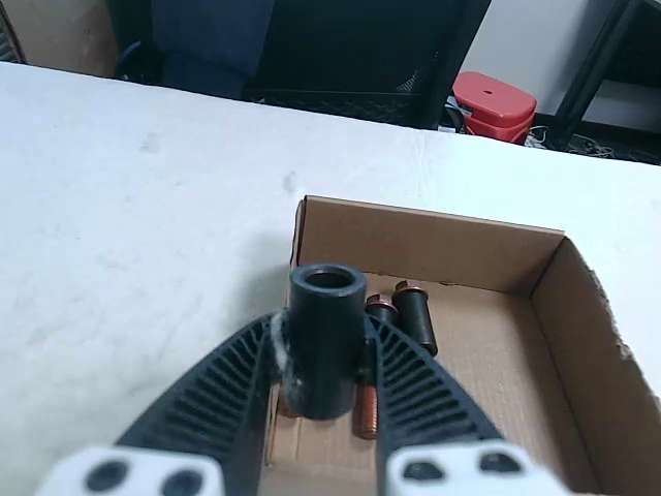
Query: Before the grasp: does the black cylindrical sleeve fit within a 3 centimetres grip aperture? Format: JSON
Result: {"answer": true}
Query: I want to know how far the dark chair is from the camera. (in centimetres) No need to be exact. Format: JSON
Result: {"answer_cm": 60}
Query: What is the real-world size of the black cylindrical sleeve at its longest, in centimetres? No need to be exact. Format: JSON
Result: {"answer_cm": 4}
